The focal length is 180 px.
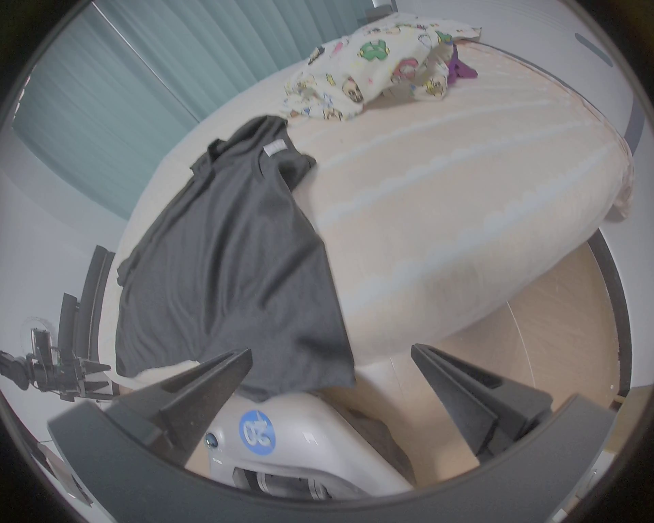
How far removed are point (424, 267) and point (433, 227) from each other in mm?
32

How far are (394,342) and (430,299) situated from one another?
0.143 ft

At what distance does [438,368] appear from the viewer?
6.5 centimetres

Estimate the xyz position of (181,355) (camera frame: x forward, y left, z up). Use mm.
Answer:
(164, 180, -117)

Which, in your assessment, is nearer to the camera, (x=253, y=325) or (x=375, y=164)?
(x=253, y=325)

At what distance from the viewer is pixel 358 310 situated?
0.123m

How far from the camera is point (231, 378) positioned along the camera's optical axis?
6.9 cm

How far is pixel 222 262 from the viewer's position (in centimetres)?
17.6

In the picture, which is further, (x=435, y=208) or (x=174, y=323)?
(x=174, y=323)

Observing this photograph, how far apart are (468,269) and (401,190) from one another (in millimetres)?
85

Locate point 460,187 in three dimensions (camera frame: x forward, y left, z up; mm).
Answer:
(124, -117, 65)

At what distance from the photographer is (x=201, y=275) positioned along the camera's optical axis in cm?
18.2

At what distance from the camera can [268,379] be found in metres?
0.134

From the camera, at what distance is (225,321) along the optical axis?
147mm

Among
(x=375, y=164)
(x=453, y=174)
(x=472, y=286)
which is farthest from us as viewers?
(x=375, y=164)

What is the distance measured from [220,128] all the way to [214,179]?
0.405 meters

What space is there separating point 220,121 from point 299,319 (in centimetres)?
83.7

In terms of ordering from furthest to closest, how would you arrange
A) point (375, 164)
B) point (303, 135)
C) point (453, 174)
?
point (303, 135), point (375, 164), point (453, 174)

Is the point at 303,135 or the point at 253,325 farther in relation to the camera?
the point at 303,135

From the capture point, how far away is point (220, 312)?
6.03 inches

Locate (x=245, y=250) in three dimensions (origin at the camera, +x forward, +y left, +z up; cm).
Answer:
(16.8, 8.2, 1.1)

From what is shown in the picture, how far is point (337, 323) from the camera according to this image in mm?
124

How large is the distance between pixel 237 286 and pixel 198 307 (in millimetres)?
68
